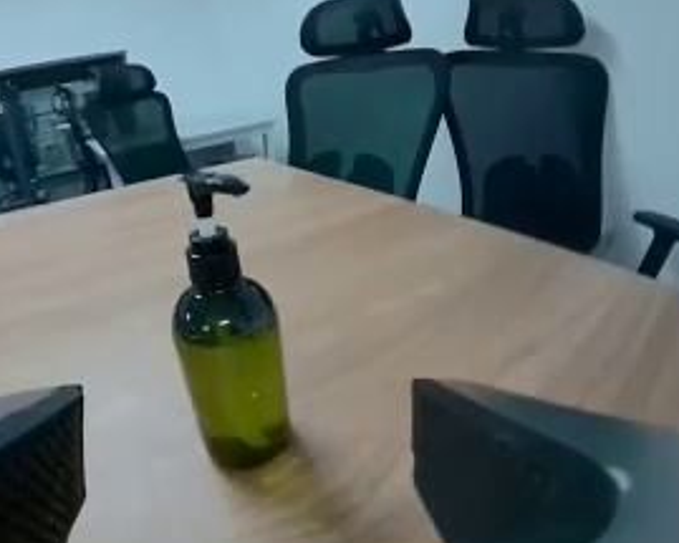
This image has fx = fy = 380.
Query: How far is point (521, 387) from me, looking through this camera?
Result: approx. 26.0 cm
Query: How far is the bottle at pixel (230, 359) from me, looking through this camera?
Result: approx. 16.5 cm
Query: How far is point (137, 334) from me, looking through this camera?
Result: approx. 31.2 cm
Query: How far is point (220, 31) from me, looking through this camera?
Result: approx. 213.4 cm
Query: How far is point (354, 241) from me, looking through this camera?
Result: approx. 48.9 cm
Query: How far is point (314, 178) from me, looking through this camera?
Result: approx. 78.9 cm
